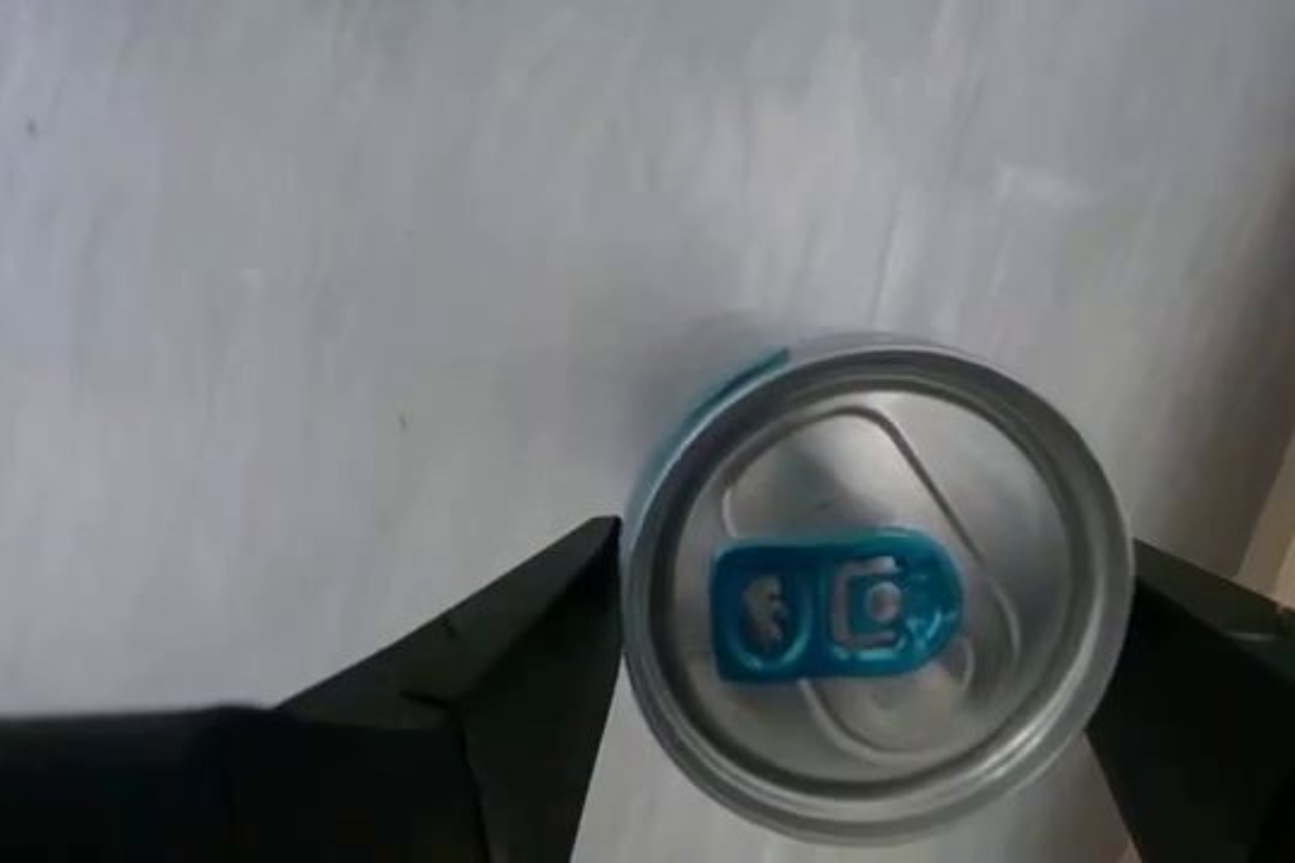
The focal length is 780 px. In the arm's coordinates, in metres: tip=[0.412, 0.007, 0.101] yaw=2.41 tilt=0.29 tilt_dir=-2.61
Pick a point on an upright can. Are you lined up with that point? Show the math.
Upright can: pixel (871, 595)
Going straight down, the gripper lands at: (831, 561)
Error right in the picture ~ -0.001 m
Error up in the picture ~ 0.002 m
Picture right, in the arm's axes = (cos(yaw), sin(yaw)) = (cos(2.41), sin(2.41)) = (-0.744, 0.668)
Picture up, in the arm's axes = (-sin(yaw), cos(yaw)) = (-0.668, -0.744)
Move = error right * picture right + error up * picture up = -0.001 * (-0.744, 0.668) + 0.002 * (-0.668, -0.744) = (-0.001, -0.002) m
Target = tip + move = (0.412, 0.007) + (-0.001, -0.002) = (0.411, 0.005) m
Length of the move = sqrt((-0.001)**2 + (-0.002)**2) = 0.002 m
Lined up (within 0.02 m)? 0.002 < 0.02, so yes
